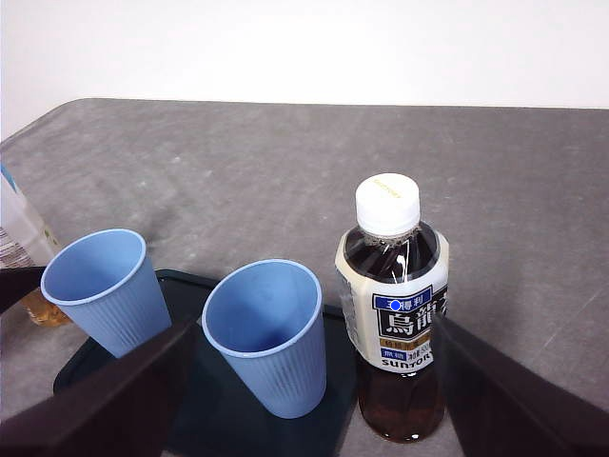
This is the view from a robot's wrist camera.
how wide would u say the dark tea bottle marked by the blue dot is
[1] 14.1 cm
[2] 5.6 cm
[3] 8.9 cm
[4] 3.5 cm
2
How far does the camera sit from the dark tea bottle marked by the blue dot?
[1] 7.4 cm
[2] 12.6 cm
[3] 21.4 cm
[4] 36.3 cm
3
